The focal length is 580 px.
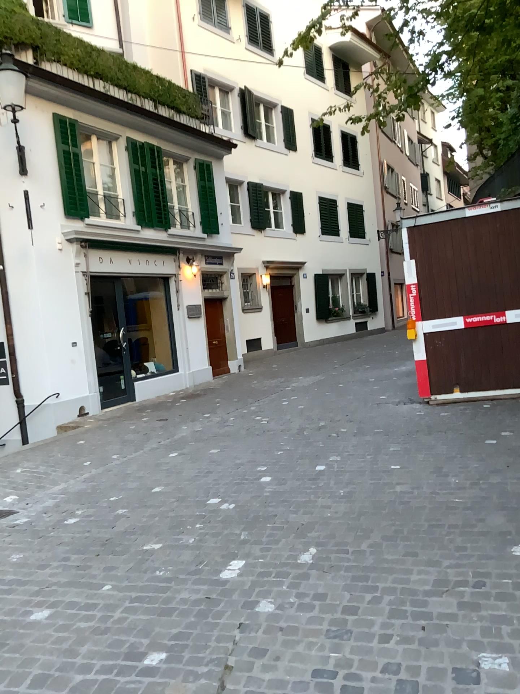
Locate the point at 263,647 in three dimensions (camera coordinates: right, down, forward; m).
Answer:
(0.02, 1.31, 2.45)

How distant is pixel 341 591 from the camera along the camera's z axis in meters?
2.84

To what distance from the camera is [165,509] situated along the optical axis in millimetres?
4477

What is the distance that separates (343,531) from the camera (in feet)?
11.9

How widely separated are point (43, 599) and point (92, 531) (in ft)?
3.37

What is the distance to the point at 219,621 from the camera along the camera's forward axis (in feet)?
8.84

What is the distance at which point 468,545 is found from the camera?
3.22 meters

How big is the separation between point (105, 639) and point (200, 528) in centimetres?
136

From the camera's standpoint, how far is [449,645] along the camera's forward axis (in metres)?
2.31

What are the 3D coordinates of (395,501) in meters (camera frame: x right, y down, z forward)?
(0.96, 1.14, 4.07)

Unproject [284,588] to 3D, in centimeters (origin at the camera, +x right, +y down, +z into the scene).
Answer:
(13, 126, 293)

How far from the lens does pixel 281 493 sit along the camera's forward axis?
459 centimetres

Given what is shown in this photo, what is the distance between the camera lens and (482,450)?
4840 millimetres

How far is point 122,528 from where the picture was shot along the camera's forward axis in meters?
4.15
